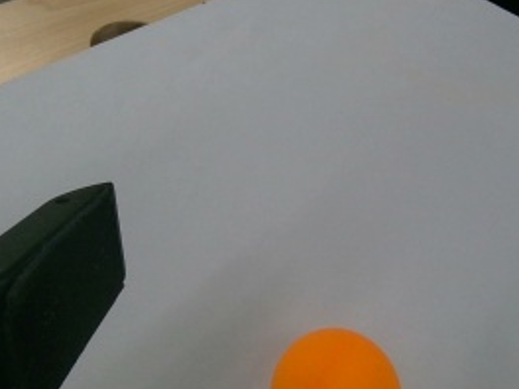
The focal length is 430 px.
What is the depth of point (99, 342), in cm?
15.0
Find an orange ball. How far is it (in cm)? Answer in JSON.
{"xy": [335, 384], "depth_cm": 11.9}
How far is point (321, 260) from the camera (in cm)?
18.4
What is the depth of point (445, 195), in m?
0.217
